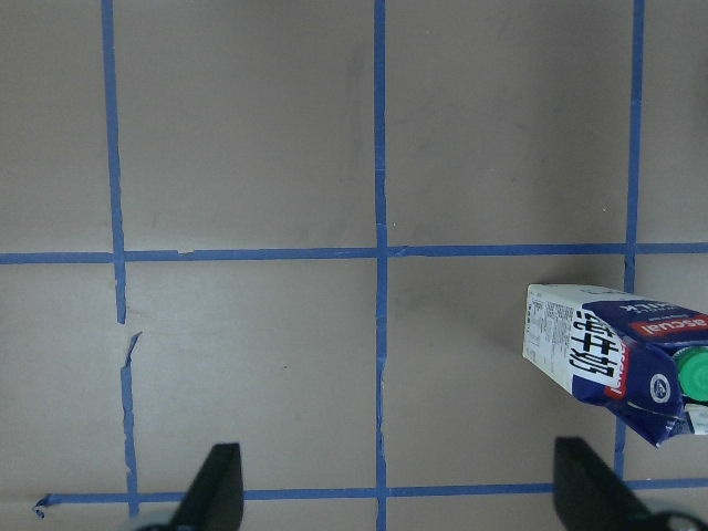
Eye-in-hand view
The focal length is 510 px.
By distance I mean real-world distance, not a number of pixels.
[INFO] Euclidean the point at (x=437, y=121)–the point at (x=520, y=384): 26 cm
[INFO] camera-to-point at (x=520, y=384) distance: 50 cm
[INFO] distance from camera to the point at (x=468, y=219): 48 cm
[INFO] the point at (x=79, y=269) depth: 48 cm
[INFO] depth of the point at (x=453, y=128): 47 cm
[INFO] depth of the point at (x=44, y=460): 50 cm
